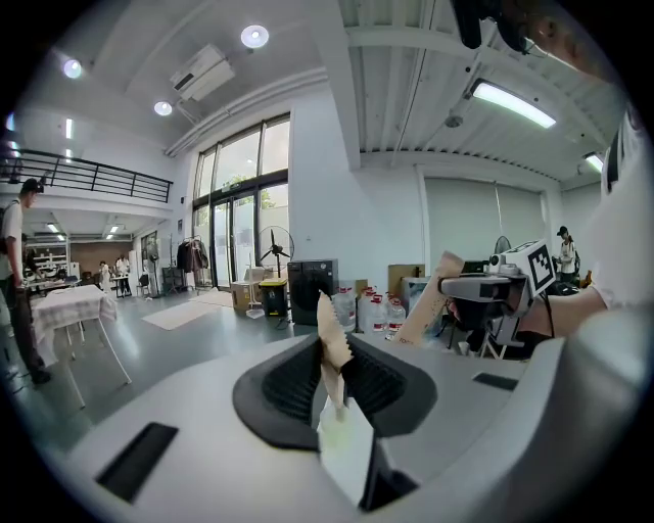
Query: Estimate the distance that separates pixel (318, 135) and pixel (247, 307).
1) 2.07m
2) 3.32m
Result: 2
Query: How far does the camera sit from pixel (247, 307)?
1) 5.33m
2) 3.50m
3) 2.30m
4) 8.12m
Result: 3
Query: If I'm looking through this camera, how far away is pixel (373, 262)?
1) 2.37m
2) 1.23m
3) 0.33m
4) 0.64m
Result: 1
Query: how far is it pixel (257, 204) to pixel (406, 164)
1) 6.13m
2) 0.71m
3) 2.98m
4) 1.45m
Result: 3
Query: How far does pixel (406, 257) lie from the point of view of this shot?
1) 7.81m
2) 14.51m
3) 4.20m
4) 2.26m
Result: 4
Query: From the viewpoint of this shot, is pixel (318, 135) under 1.2m away?
1) No
2) Yes
Result: 1
Query: Pixel (340, 311) is how far from the camera?
1) 1.67m
2) 7.99m
3) 3.66m
4) 17.47m
Result: 1
